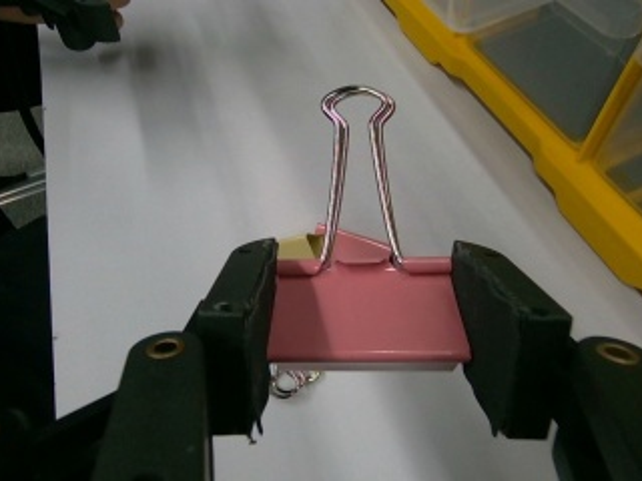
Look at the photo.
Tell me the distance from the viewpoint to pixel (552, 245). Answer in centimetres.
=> The camera is 22.4cm from pixel (552, 245).
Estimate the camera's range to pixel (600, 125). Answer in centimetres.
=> I'd say 19.8cm.
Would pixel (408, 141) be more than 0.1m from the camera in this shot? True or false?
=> True.
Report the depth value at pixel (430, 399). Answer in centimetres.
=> Pixel (430, 399) sits about 19.5cm away.
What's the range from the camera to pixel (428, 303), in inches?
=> Roughly 3.3in.
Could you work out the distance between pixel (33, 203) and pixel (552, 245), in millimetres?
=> About 1276mm, straight-line.
